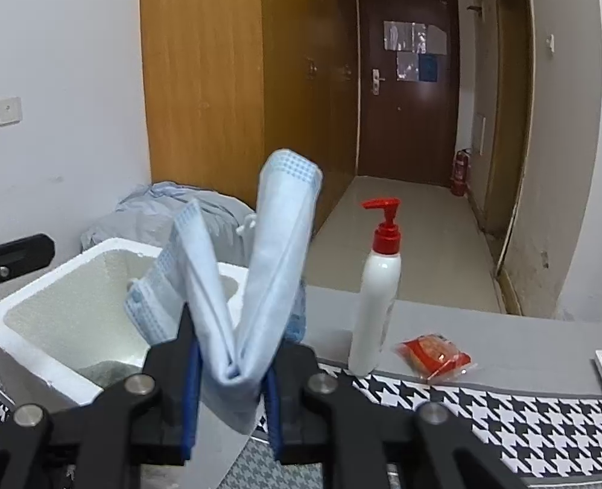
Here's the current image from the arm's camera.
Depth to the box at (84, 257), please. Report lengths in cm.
Approximately 30.0 cm.
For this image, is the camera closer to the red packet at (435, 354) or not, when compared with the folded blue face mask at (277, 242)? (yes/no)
no
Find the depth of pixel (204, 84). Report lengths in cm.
138.6 cm, roughly.
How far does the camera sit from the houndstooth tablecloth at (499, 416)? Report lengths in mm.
It's 341 mm away.
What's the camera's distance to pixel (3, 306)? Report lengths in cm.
21.5 cm.
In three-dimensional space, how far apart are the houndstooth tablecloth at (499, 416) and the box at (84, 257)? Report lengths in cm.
That's roughly 46.8 cm.
